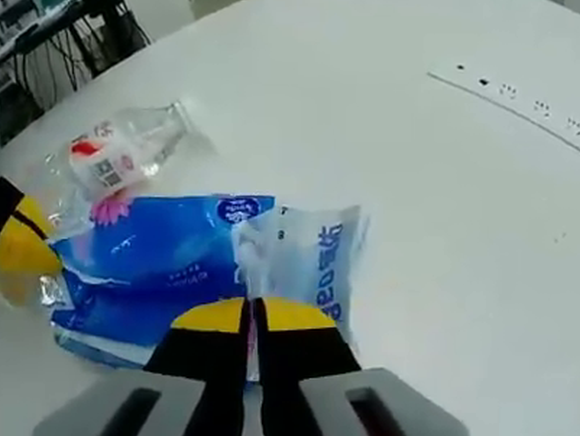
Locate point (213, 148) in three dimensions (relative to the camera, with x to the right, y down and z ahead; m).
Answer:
(-0.065, -0.059, 0.250)

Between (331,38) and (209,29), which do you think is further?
(209,29)

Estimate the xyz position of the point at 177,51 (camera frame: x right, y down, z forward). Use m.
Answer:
(-0.173, -0.257, 0.400)

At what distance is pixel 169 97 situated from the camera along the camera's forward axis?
31.6 cm

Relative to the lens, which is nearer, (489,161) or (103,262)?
(103,262)

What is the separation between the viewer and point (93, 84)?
39.6 centimetres

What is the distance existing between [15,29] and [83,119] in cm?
439.1

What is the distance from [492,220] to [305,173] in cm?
13.9

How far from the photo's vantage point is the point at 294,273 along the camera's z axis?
16.5 centimetres

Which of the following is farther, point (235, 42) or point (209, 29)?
point (209, 29)

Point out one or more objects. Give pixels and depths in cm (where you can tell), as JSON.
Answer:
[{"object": "clear water bottle", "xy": [114, 155]}, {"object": "blue plastic packet", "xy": [158, 273], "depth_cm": 14.6}, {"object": "white round table", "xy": [462, 257], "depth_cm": 16.4}, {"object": "long white strip", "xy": [534, 105]}]

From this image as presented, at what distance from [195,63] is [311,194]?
282 mm

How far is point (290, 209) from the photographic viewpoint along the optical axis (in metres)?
0.19

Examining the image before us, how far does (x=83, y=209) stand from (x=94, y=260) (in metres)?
0.06

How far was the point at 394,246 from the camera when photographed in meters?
0.18

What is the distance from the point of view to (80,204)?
0.20 metres

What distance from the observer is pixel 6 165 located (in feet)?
1.00

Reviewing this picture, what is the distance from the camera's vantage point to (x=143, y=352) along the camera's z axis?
0.444 feet
